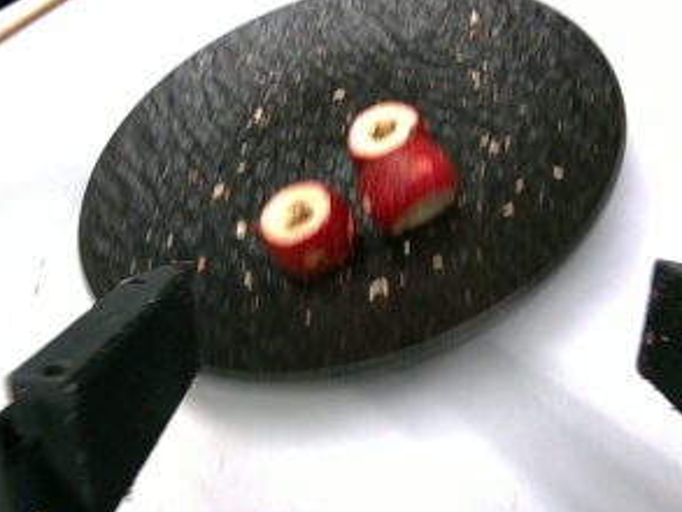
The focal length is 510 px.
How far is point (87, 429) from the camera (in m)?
0.061
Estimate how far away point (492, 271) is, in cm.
14.5
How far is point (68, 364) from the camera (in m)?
0.062
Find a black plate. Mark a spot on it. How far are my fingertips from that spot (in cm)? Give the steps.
Where the fingertips would meet: at (413, 266), depth ≈ 11.2 cm
Black plate: at (448, 45), depth ≈ 22.3 cm
Forward = object depth − fingertip depth = 22.3 − 11.2 = 11.1 cm
Right of the fingertips ≈ 2.4 cm
Down from the fingertips ≈ -9.1 cm
Straight-line distance = √(forward² + right² + down²) = √(11.1² + 2.4² + (-9.1)²) = 14.6 cm
